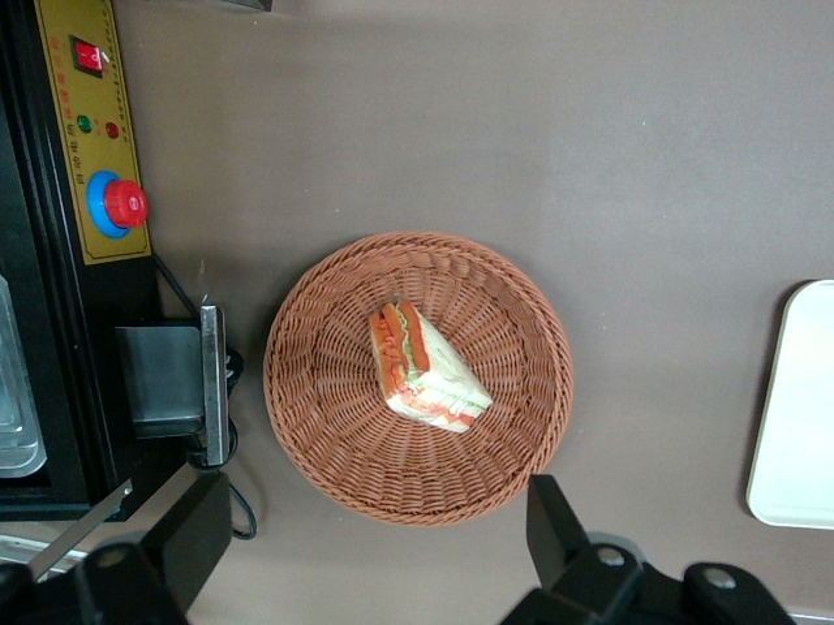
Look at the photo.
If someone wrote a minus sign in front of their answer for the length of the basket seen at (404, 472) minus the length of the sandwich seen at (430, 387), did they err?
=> yes
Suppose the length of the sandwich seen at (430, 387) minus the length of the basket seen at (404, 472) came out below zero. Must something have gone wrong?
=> no
